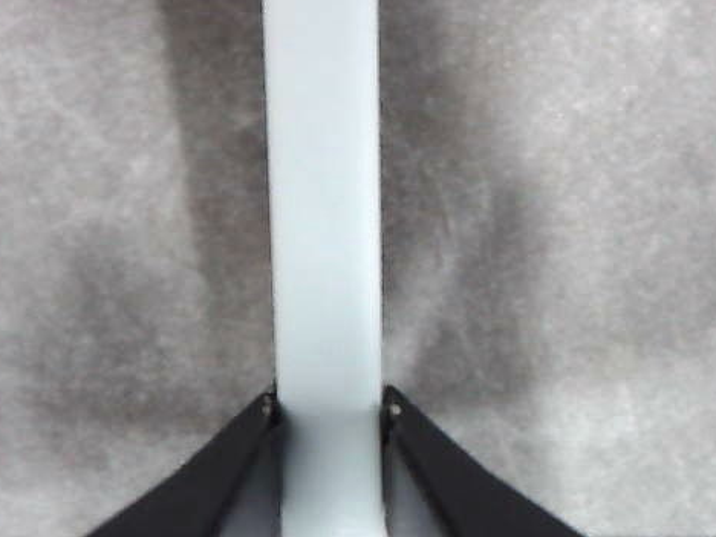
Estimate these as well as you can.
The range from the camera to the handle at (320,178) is 11 centimetres.
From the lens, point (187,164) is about 13 centimetres away.
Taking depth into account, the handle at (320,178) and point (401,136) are 3 centimetres apart.
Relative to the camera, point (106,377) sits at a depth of 13 centimetres.
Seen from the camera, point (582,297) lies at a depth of 14 centimetres.
